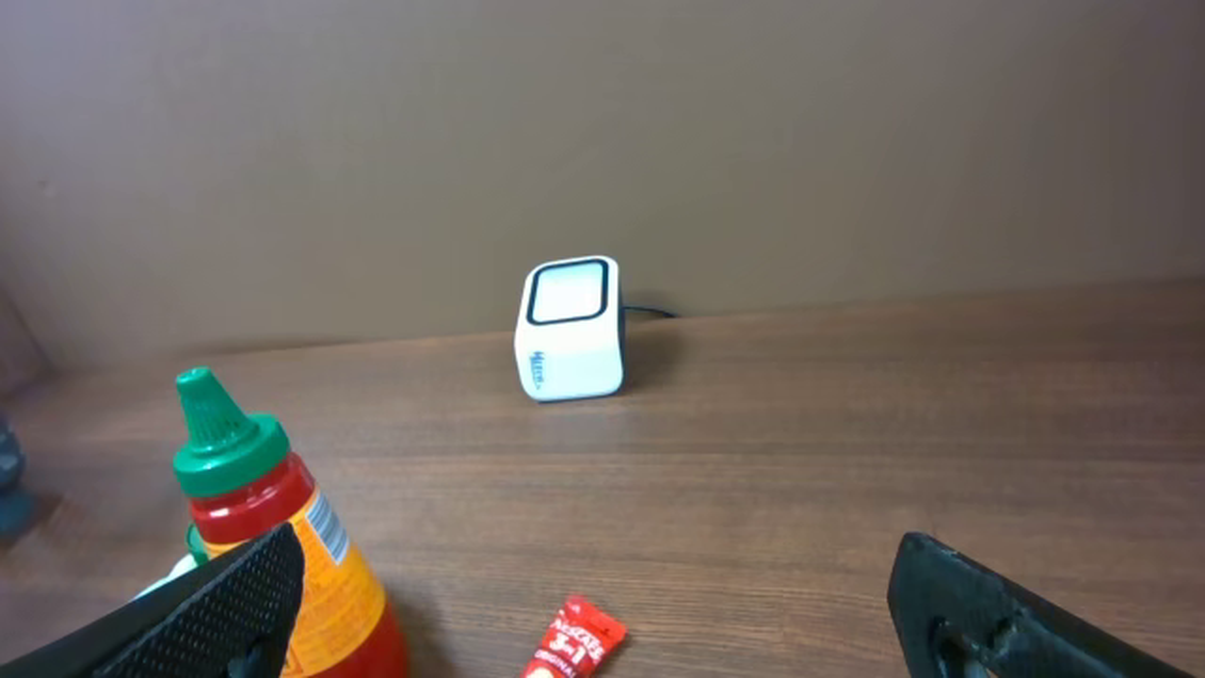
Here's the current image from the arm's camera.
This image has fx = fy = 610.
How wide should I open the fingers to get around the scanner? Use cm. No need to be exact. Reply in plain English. Best guess: 9 centimeters.
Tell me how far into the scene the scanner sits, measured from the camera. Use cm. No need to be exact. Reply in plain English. It's about 51 centimeters away.
